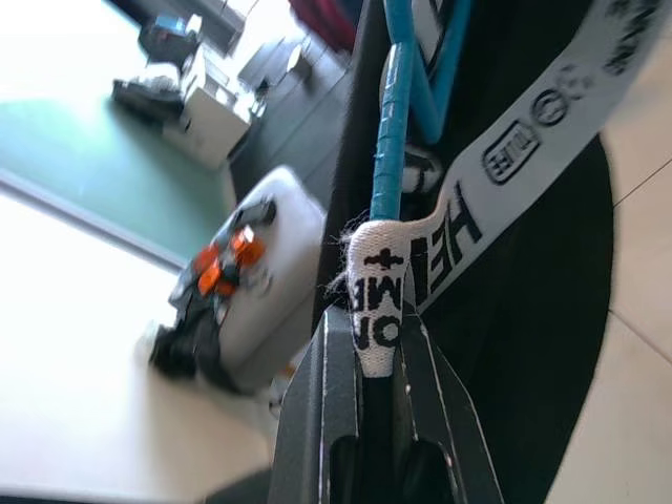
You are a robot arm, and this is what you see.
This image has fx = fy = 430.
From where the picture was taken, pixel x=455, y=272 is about 11.2 centimeters away.
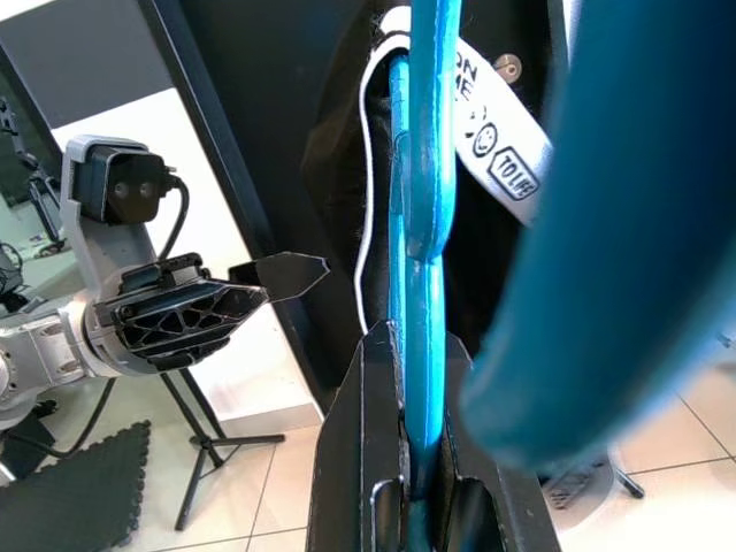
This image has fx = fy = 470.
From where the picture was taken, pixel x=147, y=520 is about 118.2 centimeters away.
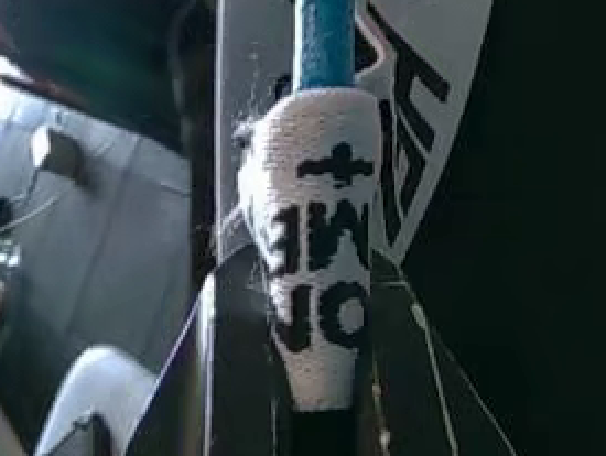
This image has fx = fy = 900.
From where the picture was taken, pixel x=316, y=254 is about 8.2 centimeters away.
